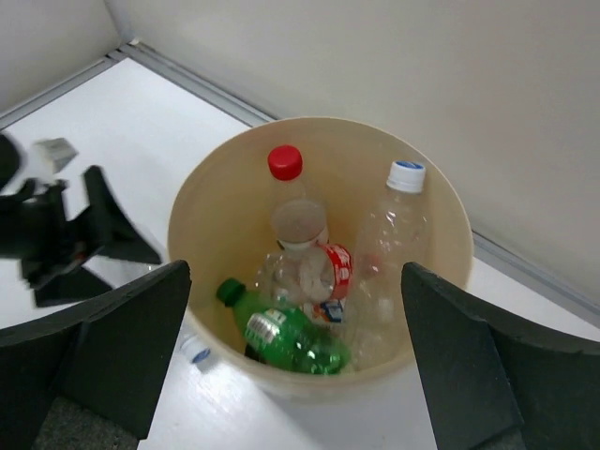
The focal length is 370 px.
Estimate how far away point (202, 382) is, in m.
0.441
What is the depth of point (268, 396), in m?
0.435
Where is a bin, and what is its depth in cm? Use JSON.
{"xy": [219, 230], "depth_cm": 35.6}
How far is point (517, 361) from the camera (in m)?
0.066
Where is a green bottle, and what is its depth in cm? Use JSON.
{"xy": [284, 337], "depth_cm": 34.4}
